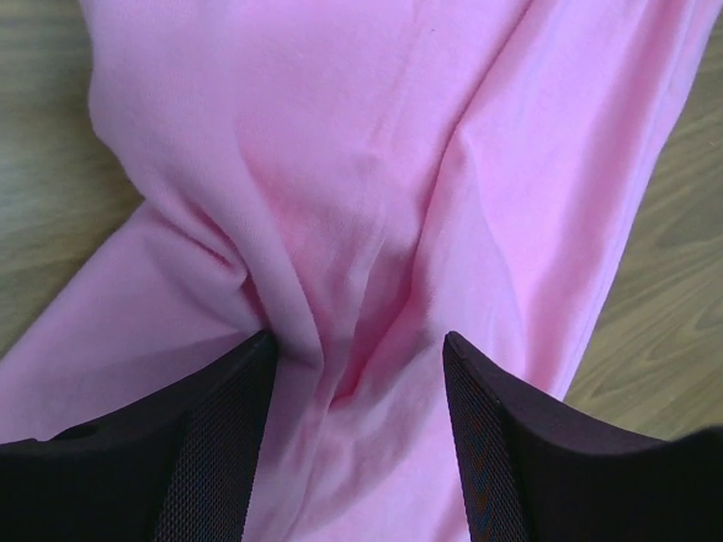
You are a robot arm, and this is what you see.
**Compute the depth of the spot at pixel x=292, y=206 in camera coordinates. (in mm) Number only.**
145

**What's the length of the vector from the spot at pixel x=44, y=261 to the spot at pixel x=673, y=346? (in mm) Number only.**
302

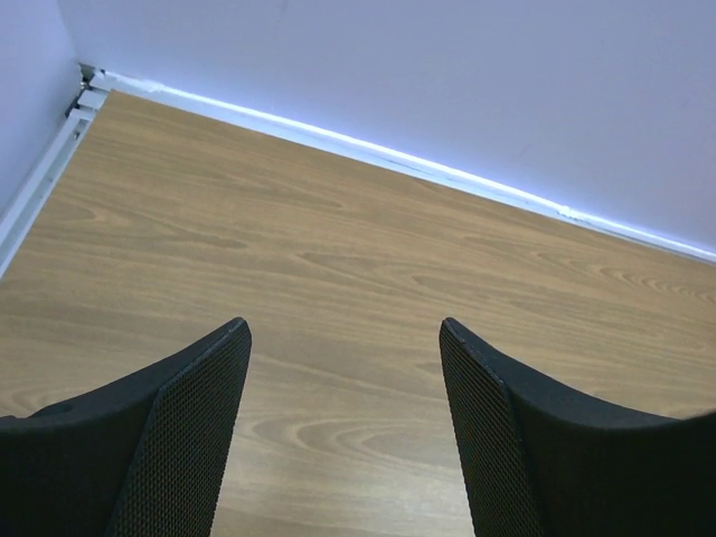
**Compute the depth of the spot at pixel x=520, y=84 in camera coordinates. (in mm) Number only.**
447

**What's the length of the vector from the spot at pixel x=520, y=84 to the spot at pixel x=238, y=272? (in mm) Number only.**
341

